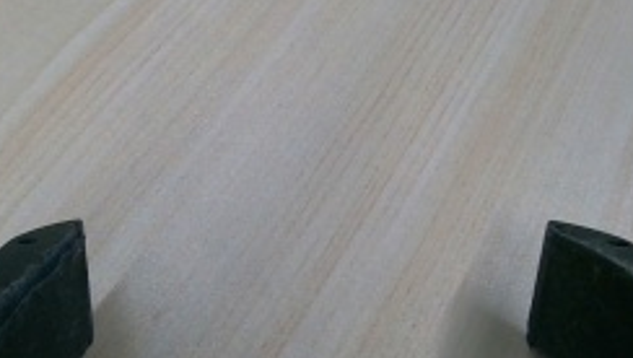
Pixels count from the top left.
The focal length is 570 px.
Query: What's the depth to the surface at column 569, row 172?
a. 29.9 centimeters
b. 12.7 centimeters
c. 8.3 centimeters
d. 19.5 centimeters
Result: b
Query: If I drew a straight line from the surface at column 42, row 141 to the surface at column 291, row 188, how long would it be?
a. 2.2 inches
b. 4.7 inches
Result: a
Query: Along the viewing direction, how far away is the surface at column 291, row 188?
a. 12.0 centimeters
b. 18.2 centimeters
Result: a
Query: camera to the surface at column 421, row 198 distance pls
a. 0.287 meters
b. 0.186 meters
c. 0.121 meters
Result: c
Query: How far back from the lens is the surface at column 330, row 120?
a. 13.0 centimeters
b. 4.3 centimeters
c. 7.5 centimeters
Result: a
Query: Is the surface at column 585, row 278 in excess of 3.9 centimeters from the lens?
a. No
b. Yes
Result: b
